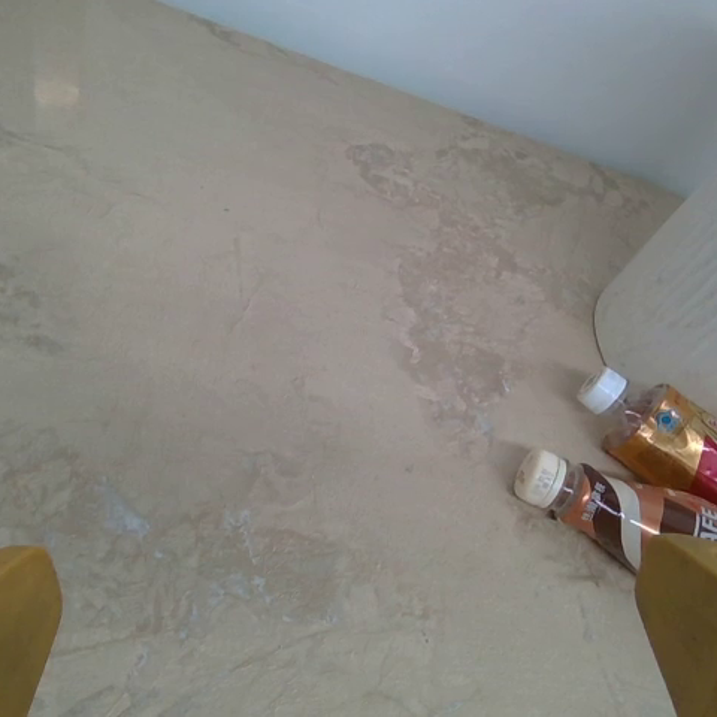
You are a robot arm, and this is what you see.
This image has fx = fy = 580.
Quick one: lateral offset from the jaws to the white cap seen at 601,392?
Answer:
right 17.3 centimeters
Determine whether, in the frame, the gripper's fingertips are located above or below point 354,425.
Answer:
below
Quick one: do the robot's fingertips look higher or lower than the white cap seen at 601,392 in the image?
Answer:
lower
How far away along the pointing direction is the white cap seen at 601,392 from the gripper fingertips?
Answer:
26.8 centimeters
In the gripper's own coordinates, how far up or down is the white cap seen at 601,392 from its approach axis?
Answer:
down 12.0 centimeters
